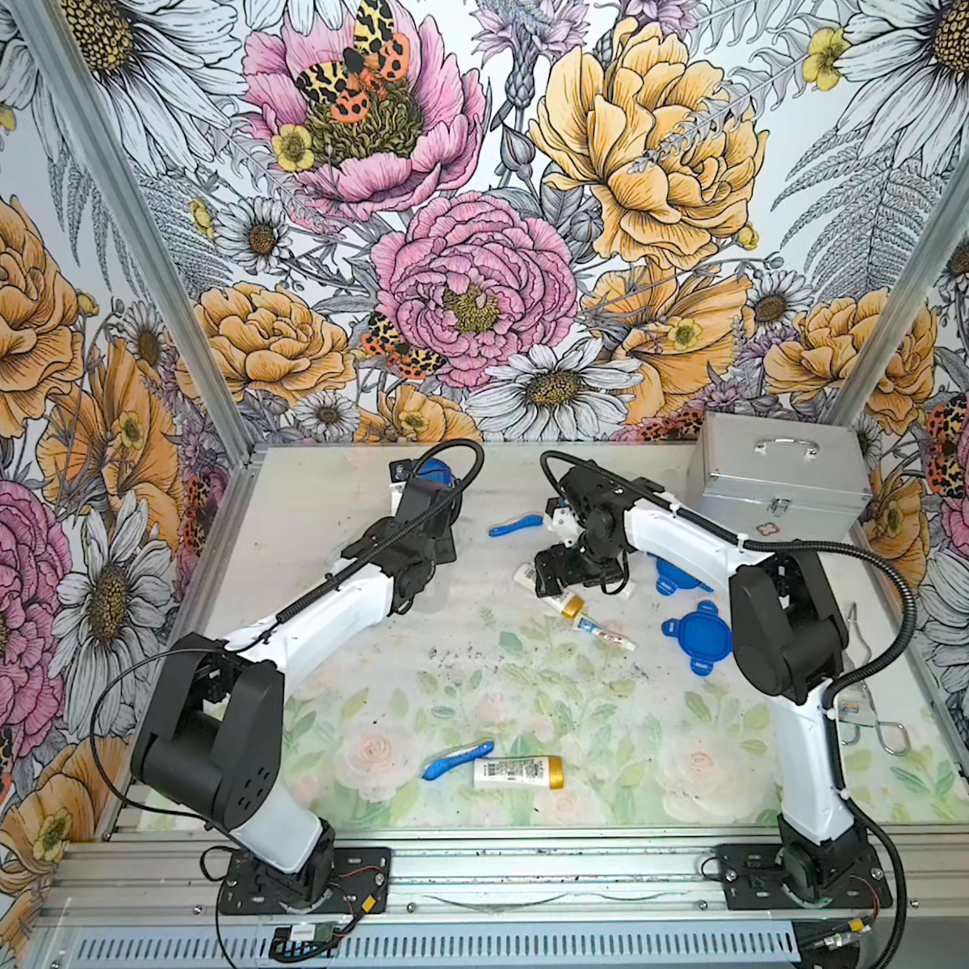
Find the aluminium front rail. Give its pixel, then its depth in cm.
(618, 907), 74.7 cm
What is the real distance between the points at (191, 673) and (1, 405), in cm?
45.9
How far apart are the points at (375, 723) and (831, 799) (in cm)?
58.2
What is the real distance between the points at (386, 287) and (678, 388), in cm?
56.8
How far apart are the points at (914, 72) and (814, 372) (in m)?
0.48
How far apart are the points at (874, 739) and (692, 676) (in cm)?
25.8
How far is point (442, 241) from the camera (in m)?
0.95
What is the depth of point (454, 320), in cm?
105.9
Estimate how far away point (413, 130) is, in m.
0.84
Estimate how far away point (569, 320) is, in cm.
105.8
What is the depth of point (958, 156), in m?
0.86
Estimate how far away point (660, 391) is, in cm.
118.1
